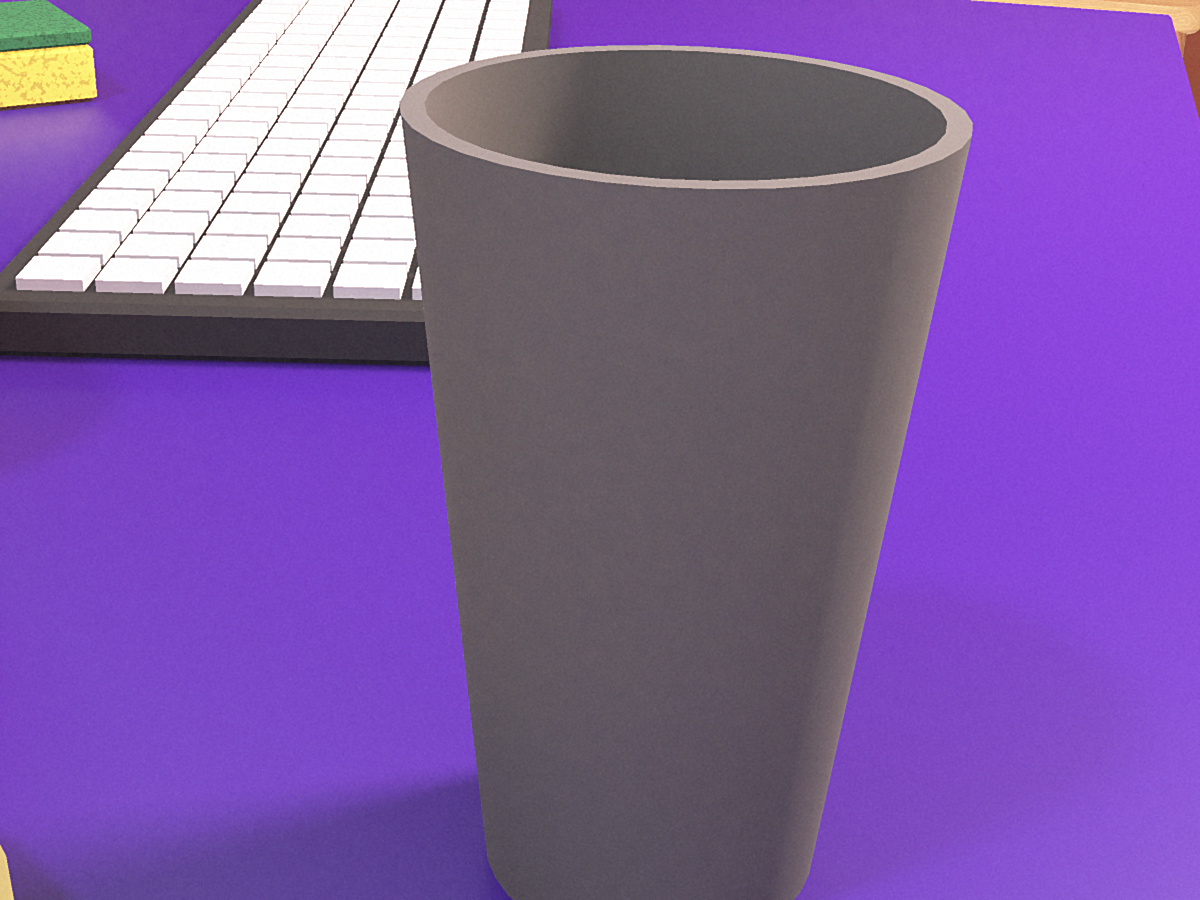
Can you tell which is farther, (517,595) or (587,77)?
(587,77)

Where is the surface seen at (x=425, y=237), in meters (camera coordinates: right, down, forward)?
(-0.020, -0.025, 0.202)

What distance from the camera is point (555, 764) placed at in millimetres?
222

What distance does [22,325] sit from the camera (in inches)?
16.16

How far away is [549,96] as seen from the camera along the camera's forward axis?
234 mm

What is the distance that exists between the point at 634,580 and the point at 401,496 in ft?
0.516

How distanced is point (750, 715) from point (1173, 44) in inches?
25.74

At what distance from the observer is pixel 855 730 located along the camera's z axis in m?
0.283

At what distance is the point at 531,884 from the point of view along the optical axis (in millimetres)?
237

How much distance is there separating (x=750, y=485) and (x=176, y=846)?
10.9 centimetres

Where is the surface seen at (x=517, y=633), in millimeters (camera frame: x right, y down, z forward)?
(-10, 23, 216)

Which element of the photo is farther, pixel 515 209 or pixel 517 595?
pixel 517 595

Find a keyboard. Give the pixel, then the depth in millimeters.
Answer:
[261,196], 480 millimeters

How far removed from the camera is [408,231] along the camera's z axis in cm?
45.6

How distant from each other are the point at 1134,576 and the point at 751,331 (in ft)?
0.567

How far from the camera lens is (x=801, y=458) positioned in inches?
7.80

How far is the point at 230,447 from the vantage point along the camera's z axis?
1.224ft

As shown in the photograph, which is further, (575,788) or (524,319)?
(575,788)
